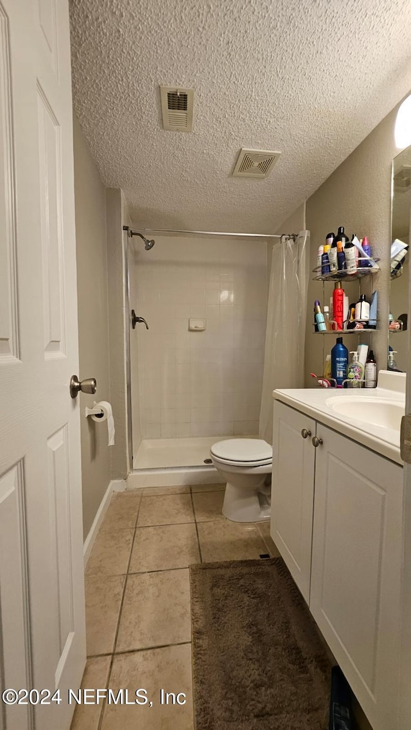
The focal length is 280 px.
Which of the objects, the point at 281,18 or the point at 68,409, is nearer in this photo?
the point at 68,409

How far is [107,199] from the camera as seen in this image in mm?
1896

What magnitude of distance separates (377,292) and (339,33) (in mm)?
955

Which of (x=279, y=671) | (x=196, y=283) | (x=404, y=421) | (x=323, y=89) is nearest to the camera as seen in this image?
(x=404, y=421)

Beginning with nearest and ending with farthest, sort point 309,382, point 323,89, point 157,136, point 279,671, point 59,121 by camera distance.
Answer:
1. point 59,121
2. point 279,671
3. point 323,89
4. point 157,136
5. point 309,382

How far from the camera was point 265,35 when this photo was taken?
3.10 ft

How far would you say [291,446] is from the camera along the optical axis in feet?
3.56

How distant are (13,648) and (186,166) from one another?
6.56ft

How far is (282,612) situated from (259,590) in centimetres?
12

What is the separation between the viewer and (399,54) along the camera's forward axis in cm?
102

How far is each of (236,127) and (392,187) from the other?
0.77 m

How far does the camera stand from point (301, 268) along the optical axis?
6.46 feet

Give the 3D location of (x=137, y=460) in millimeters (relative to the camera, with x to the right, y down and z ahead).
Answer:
(-571, 804, 2338)

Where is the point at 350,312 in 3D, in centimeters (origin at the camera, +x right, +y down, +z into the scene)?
(74, -27, 142)

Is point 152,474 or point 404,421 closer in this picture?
point 404,421

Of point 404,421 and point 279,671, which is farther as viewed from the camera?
point 279,671

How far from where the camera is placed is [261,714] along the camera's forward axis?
2.54 feet

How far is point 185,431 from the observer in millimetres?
2830

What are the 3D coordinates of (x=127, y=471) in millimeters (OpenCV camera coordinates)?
(-571, 777, 2029)

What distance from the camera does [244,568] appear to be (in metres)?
1.28

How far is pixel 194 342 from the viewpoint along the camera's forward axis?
2.82 metres

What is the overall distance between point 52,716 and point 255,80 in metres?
2.04

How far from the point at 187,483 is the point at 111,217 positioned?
2.00 metres
